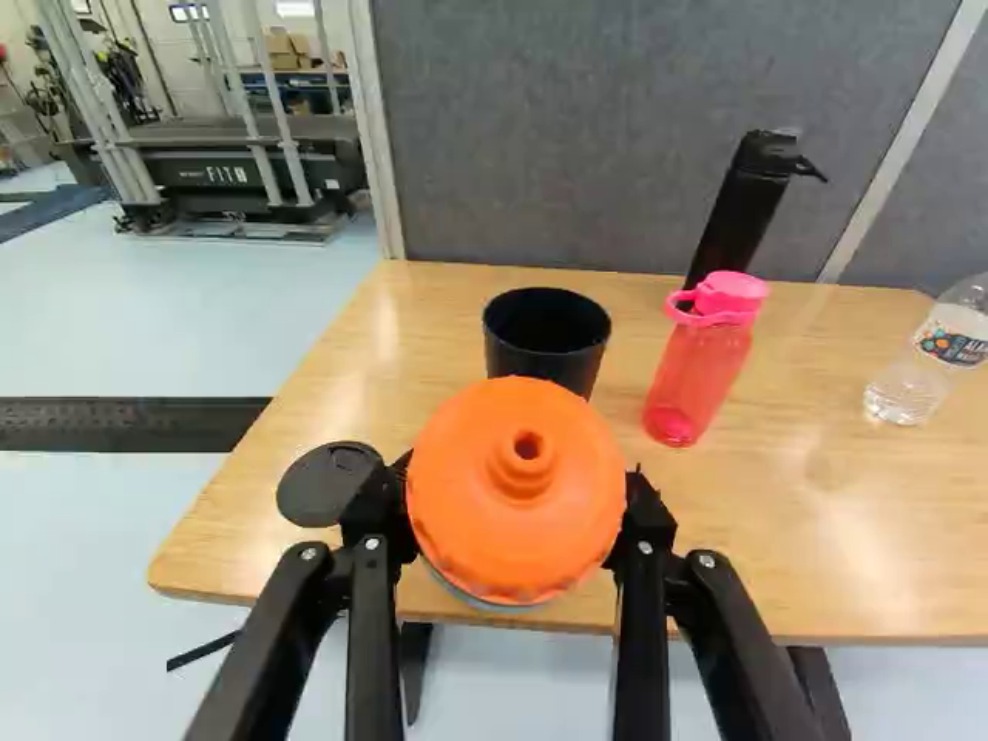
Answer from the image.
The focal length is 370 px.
<question>If the goal is to get the black disc farther from the photo's vertical midline, should I tap its left or right side?</question>
<answer>Right</answer>
<question>If I put my fingers on the right side of the black disc, from the camera's view, are they between the black disc and the pink bottle @ x=707, y=346?</question>
<answer>Yes</answer>
<question>In a depth map from this camera where larger values mean farther, would the domed orange lid have a larger value than the black disc?</question>
<answer>No</answer>
<question>If the wrist camera were aimed at the domed orange lid, which way should it pan to aim at the pink bottle @ x=707, y=346, left or right?</question>
<answer>Right</answer>
<question>A rope from the camera is just long enough to reach the pink bottle @ x=707, y=346. Would it reach the domed orange lid too?</question>
<answer>Yes</answer>
